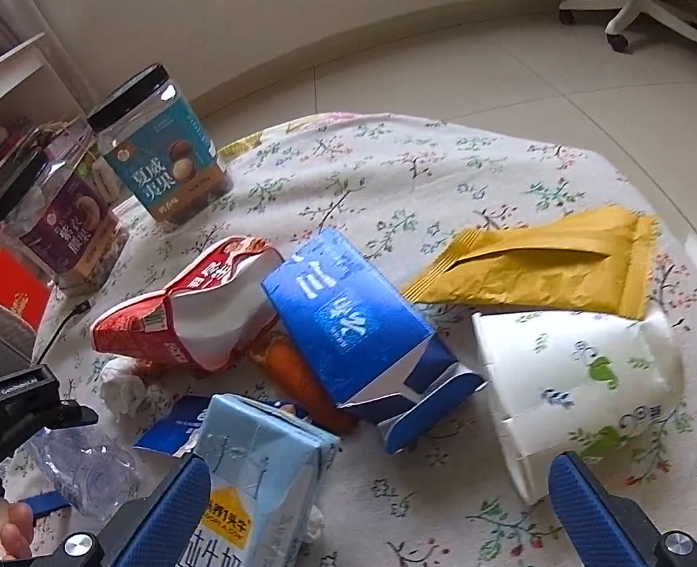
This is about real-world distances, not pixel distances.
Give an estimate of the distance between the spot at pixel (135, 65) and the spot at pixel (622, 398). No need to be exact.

Around 173cm.

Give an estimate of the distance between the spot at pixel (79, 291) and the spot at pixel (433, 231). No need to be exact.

Around 40cm.

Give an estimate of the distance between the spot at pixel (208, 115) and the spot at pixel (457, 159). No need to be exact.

Around 149cm.

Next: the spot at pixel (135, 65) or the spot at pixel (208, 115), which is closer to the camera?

The spot at pixel (135, 65).

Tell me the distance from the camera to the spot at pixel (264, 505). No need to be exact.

Around 14cm.

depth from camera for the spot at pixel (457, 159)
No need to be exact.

Around 31cm.

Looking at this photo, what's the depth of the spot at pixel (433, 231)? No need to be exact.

Around 28cm.

